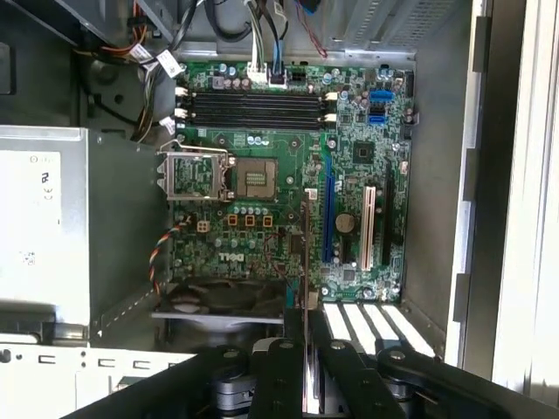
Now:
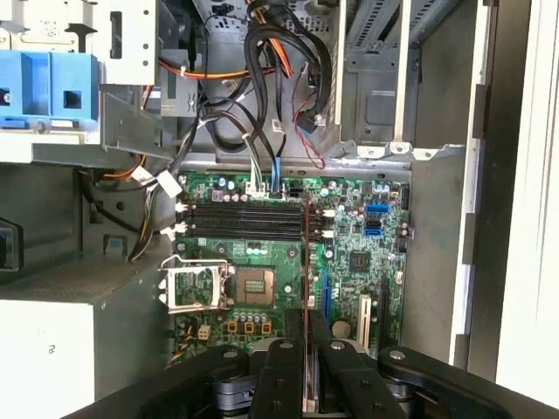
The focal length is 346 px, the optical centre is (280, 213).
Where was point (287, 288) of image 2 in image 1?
[289, 180]
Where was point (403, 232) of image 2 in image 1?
[408, 119]
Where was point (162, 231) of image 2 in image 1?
[161, 122]
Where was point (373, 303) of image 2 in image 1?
[377, 192]
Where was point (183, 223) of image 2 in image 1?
[183, 109]
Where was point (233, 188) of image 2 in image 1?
[234, 74]
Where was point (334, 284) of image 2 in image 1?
[338, 176]
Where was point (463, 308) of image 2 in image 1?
[474, 121]
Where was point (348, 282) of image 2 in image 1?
[351, 174]
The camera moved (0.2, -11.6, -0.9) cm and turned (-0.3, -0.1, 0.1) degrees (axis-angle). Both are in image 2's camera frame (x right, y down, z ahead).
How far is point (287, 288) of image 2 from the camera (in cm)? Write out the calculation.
Same point in image 1: (289, 180)
Lens distortion: small
Corrected for the turn = (289, 180) rotated by (0.3, 0.1, -0.1) degrees = (290, 178)
Disparity in y = 178 - 288 = -110 px
Pixels from centre = 178 - 213 = -35 px
Depth = (focal length * move down - pixels from centre * move ahead) / disparity = (346 * (-11.6) - (-35) * (-0.9)) / (-110) = (-4013.6 - 31.5) / (-110) = -4045.1 / (-110) = 36.8 cm
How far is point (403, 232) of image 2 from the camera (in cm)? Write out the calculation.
Same point in image 1: (408, 119)
Lens distortion: small
Corrected for the turn = (408, 119) rotated by (0.3, 0.1, -0.1) degrees = (409, 117)
Disparity in y = 117 - 232 = -115 px
Pixels from centre = 117 - 213 = -96 px
Depth = (focal length * move down - pixels from centre * move ahead) / disparity = (346 * (-11.6) - (-96) * (-0.9)) / (-115) = (-4013.6 - 86.4) / (-115) = -4100 / (-115) = 35.7 cm
